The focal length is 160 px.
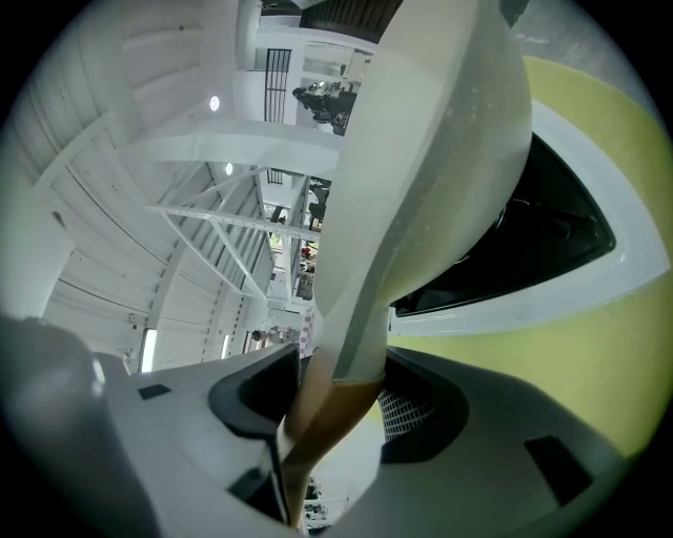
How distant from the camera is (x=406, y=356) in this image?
0.071 m

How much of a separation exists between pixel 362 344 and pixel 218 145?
1.108m

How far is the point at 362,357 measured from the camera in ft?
0.187

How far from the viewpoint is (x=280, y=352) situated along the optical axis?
76mm

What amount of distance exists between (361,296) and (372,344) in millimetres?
21

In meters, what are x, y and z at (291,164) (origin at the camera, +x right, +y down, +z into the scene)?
(-0.249, -0.603, 0.804)

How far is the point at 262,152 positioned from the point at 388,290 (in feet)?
3.311

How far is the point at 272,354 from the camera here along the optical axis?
7.2 cm

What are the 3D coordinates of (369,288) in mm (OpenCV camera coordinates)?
(12, 7, 54)

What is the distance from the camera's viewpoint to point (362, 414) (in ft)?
0.199

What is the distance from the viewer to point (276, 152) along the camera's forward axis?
28.71 inches

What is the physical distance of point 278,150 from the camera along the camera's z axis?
2.390 ft

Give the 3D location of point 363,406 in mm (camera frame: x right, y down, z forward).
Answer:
(13, 63, 59)

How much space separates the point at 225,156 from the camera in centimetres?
67.7

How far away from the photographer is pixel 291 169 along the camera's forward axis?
0.831 metres
